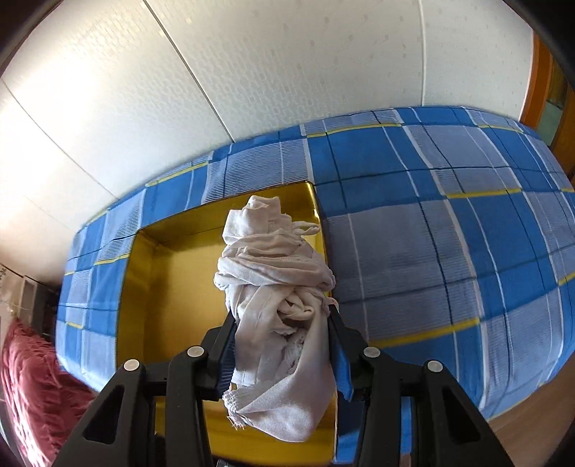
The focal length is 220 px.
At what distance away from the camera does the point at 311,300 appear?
99mm

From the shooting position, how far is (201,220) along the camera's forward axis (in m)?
0.292

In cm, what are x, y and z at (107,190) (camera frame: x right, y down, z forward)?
(-47.8, -16.4, 45.6)

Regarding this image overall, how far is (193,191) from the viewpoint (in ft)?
1.194

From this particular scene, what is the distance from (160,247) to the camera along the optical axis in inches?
13.01

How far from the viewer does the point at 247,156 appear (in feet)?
1.150

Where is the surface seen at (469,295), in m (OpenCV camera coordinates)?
(0.193, 0.046, 0.164)

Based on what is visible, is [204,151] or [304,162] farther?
[204,151]

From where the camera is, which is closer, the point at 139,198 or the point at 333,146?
the point at 333,146

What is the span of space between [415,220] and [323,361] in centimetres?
20.1

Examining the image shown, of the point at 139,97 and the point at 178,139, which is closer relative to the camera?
the point at 139,97

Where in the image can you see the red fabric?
[32, 387]

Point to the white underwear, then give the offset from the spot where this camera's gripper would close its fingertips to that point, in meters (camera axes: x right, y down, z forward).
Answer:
[276, 287], offset (-0.003, -0.020, -0.031)

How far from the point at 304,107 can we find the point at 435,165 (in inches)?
9.12

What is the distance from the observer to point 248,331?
0.091m

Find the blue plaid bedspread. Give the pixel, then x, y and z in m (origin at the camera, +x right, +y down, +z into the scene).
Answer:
[449,230], at (0.188, -0.023, 0.198)

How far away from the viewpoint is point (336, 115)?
13.25 inches

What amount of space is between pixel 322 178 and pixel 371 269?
0.139 m

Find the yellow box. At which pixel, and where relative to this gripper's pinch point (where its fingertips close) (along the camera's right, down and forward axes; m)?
(168,272), offset (-0.172, -0.002, 0.175)

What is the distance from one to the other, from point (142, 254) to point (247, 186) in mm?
202

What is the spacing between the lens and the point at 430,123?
26.4 cm
